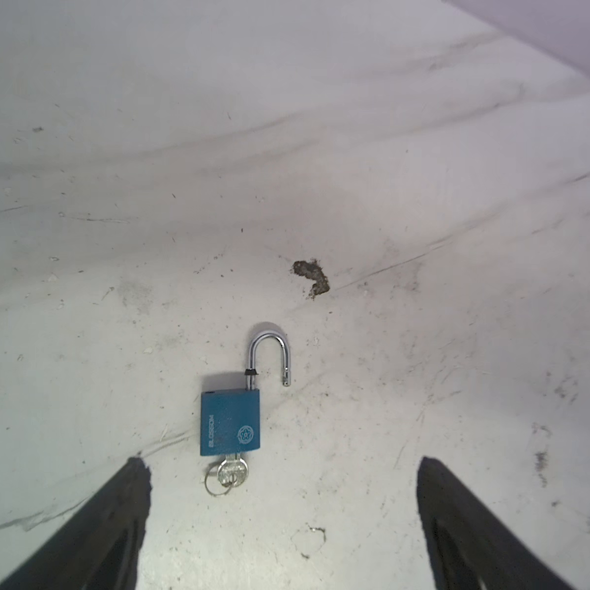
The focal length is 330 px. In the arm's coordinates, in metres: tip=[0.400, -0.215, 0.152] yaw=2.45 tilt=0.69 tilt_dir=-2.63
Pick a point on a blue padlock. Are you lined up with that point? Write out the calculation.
Blue padlock: at (228, 406)
Where the gripper would land if lowered straight down: (229, 411)
Error right in the picture ≈ -0.001 m
Error up in the picture ≈ 0.003 m
Picture right, in the arm's axes = (cos(yaw), sin(yaw)) = (cos(2.45), sin(2.45)) = (-0.770, 0.638)
Picture up, in the arm's axes = (-sin(yaw), cos(yaw)) = (-0.638, -0.770)
Move = error right · picture right + error up · picture up = -0.001 · (-0.770, 0.638) + 0.003 · (-0.638, -0.770) = (-0.001, -0.003) m
New position = tip + move = (0.400, -0.215) + (-0.001, -0.003) = (0.399, -0.218) m
Distance to move = √((-0.001)² + (-0.003)²) = 0.003 m
Lined up (within 0.02 m)? 0.003 < 0.02, so yes
